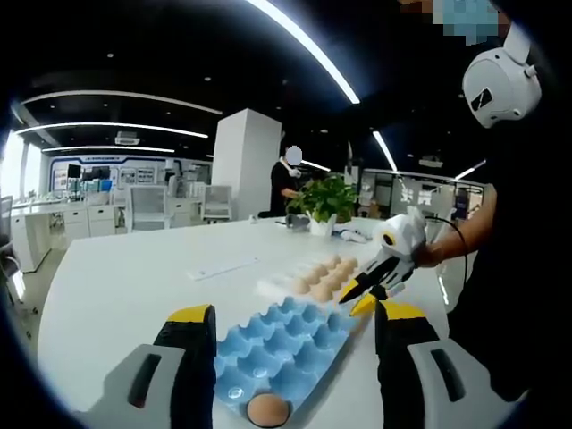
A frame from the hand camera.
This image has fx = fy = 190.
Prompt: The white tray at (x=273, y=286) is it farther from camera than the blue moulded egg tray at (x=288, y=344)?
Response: Yes.

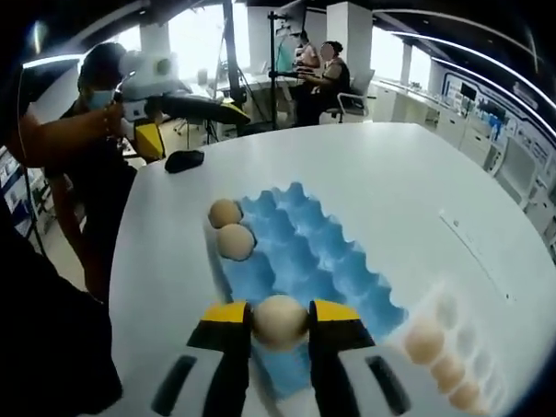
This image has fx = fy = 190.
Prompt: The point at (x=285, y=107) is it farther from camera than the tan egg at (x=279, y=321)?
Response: Yes.

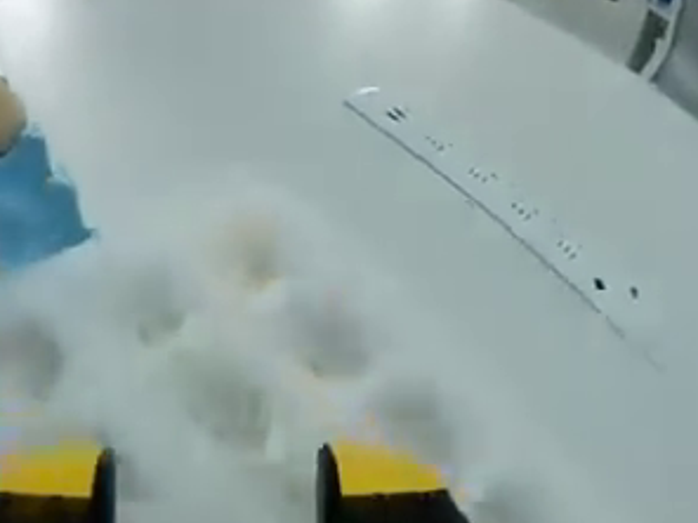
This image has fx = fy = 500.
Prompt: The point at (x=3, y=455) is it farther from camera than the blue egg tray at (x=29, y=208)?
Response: No.

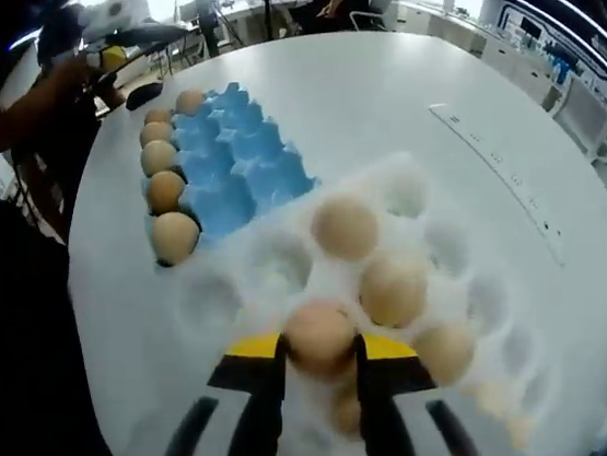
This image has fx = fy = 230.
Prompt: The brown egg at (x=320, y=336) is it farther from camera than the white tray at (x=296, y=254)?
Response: No.

